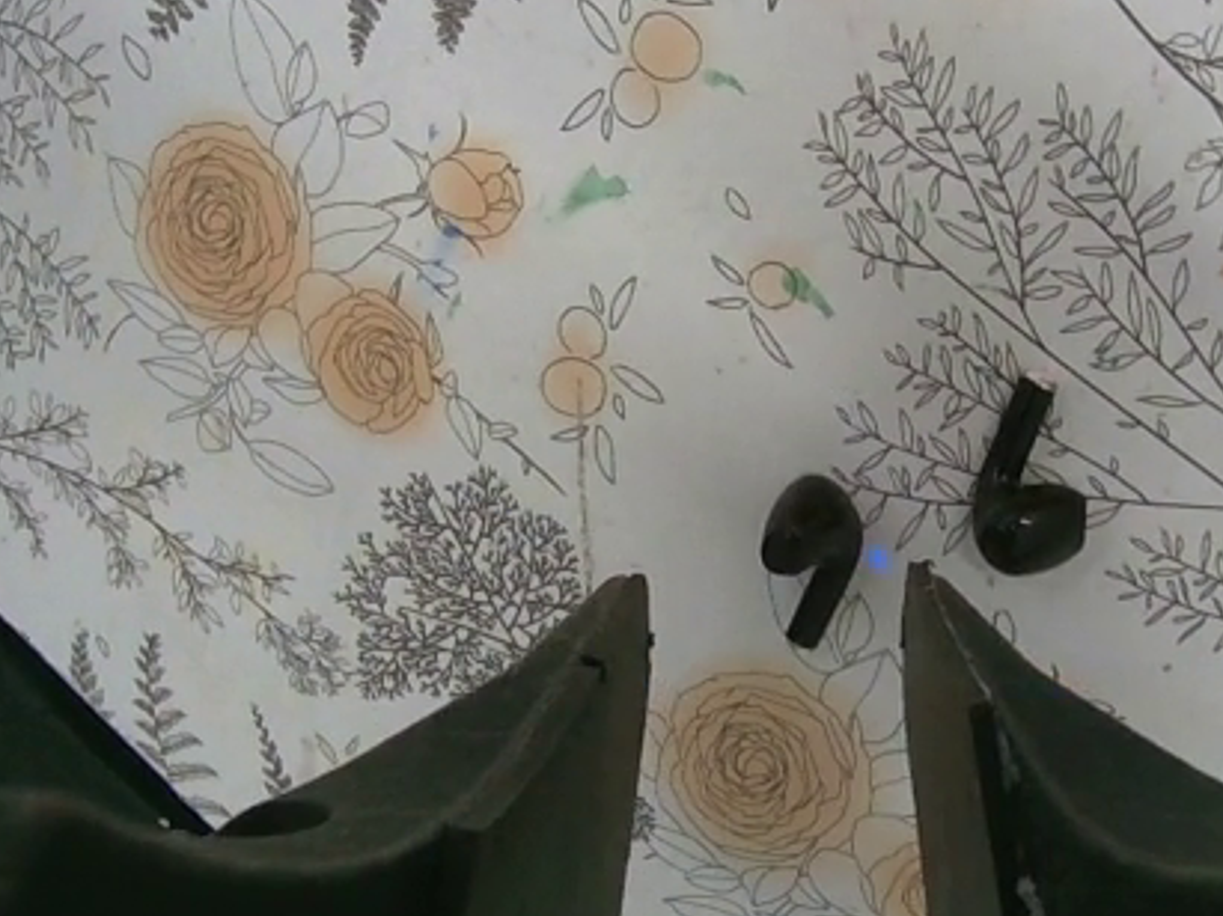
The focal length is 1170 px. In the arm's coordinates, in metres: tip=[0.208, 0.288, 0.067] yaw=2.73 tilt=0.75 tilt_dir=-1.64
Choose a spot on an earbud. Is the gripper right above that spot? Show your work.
Earbud: pixel (1028, 527)
Spot straight below the gripper: (872, 509)
Gap right in the picture ≈ 0.028 m
Gap up in the picture ≈ 0.001 m
Picture right, in the arm's axes = (cos(yaw), sin(yaw)) = (cos(2.73), sin(2.73)) = (-0.916, 0.400)
Picture up, in the arm's axes = (-sin(yaw), cos(yaw)) = (-0.400, -0.916)
Move = gap right × picture right + gap up × picture up = 0.028 × (-0.916, 0.400) + 0.001 × (-0.400, -0.916) = (-0.026, 0.010) m
New position = tip + move = (0.208, 0.288) + (-0.026, 0.010) = (0.182, 0.298) m
Length of the move = √((-0.026)² + 0.010²) = 0.028 m
Lined up (within 0.02 m)? 0.028 ≥ 0.02, so no
